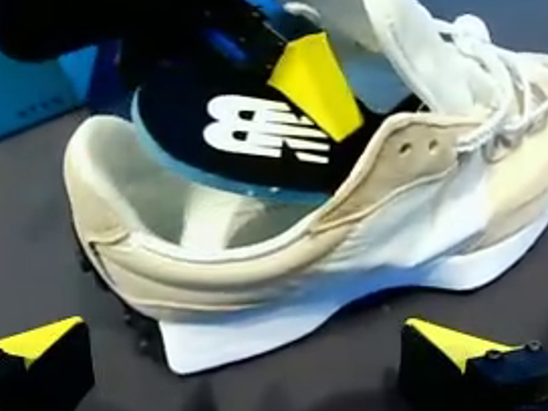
Could you estimate how far point (522, 234) is from the camera? Give it in inches. 7.4 in.
I want to know how far point (522, 234) is from point (456, 204). Give it in inches. 2.2 in.
Point (456, 204): more than 3.8 in from the lens or not? Return a boolean. True
Which one's nearer, point (9, 53) or point (29, 117)? Point (9, 53).
Work out how far point (305, 266) is from the camera's viewpoint. Give it in inches. 5.9 in.
